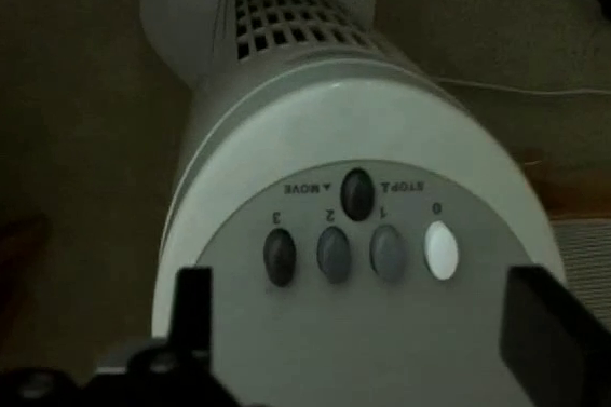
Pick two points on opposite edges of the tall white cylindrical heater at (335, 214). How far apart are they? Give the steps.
True size ≈ 12.4 cm
Edge pixels: (167, 220), (541, 207)
Size in the image = √((541 - 167)² + (220 - 207)²) = 374 px
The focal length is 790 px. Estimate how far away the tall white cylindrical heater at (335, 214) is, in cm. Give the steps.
Distance from the camera = focal length · true size / size in the image = 790 · 12.4 / 374 = 26.2 cm
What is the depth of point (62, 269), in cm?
107.1
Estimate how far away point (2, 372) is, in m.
1.128
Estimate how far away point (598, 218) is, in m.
0.651
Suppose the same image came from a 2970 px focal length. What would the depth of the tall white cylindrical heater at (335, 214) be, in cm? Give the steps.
Distance from the camera = focal length · true size / size in the image = 2970 · 12.4 / 374 = 98.5 cm
